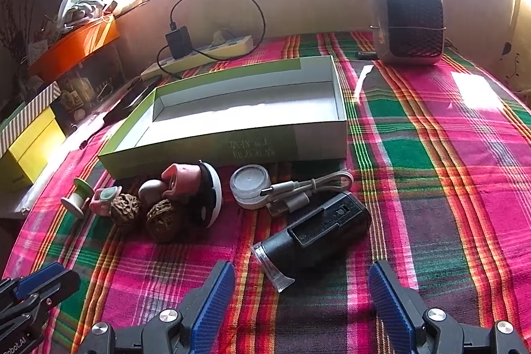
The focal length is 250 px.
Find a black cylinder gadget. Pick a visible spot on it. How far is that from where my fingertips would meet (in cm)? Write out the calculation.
Where the fingertips would meet: pixel (301, 270), depth: about 12.9 cm
Black cylinder gadget: pixel (341, 220), depth: about 13.6 cm
Ahead = object depth - fingertip depth = 13.6 - 12.9 = 0.7 cm
Right of the fingertips: about 2.2 cm
Down from the fingertips: about -2.6 cm
Straight-line distance = sqrt(ahead^2 + right^2 + down^2) = sqrt(0.7^2 + 2.2^2 + (-2.6)^2) = 3.5 cm
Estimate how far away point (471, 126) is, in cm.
20.9
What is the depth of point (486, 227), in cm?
13.9
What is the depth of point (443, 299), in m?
0.12
